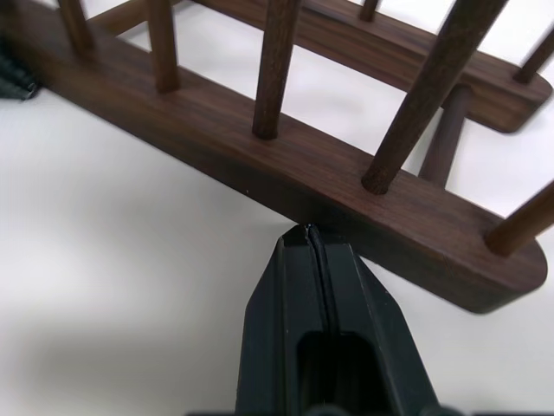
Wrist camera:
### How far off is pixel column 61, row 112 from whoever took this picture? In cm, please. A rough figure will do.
13

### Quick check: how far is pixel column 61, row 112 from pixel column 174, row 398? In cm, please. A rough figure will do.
11

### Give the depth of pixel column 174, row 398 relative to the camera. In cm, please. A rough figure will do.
8

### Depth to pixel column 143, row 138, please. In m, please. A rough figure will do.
0.12

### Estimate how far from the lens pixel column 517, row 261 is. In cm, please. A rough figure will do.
9

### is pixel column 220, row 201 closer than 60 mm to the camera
No

